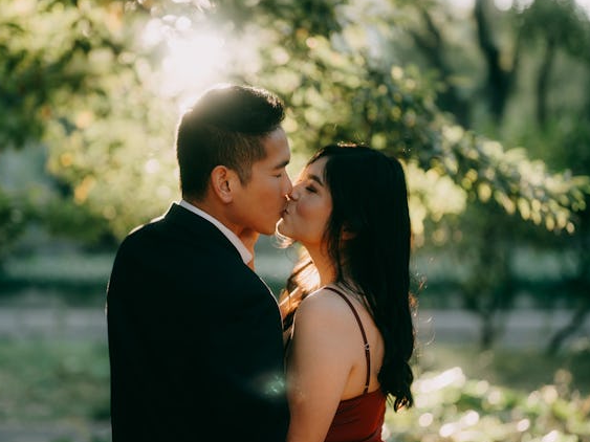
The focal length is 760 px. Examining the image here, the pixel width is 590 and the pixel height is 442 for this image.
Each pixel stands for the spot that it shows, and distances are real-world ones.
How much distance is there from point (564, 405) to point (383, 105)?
2520 mm

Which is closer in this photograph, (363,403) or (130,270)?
(130,270)

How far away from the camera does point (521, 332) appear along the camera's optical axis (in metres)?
18.7

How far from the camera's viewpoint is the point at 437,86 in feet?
17.1

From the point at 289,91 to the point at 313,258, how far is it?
2.45 m

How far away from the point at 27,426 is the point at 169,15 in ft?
22.9

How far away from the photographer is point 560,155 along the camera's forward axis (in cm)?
1220

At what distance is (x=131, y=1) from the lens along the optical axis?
16.3 feet

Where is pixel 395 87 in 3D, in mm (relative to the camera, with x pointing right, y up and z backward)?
(634, 847, -4841)

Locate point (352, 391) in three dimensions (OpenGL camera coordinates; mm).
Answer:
(203, -604, -2701)

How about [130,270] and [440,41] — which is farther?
[440,41]

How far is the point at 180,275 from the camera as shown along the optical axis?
220cm

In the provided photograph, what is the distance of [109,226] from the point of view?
1007cm

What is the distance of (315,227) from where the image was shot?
9.23ft

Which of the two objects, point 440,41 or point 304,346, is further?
point 440,41

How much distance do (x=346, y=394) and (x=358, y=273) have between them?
0.44m

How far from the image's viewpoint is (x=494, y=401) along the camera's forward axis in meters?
5.83

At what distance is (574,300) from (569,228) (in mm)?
13843

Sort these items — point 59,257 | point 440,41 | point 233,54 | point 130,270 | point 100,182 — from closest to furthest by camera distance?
point 130,270, point 233,54, point 100,182, point 440,41, point 59,257

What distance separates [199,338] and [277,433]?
1.16ft

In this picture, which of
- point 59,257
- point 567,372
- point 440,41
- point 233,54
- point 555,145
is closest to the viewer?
point 233,54

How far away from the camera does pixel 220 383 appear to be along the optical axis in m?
2.07

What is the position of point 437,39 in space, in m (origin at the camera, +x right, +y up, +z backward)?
(2.92, 3.75, -15.79)
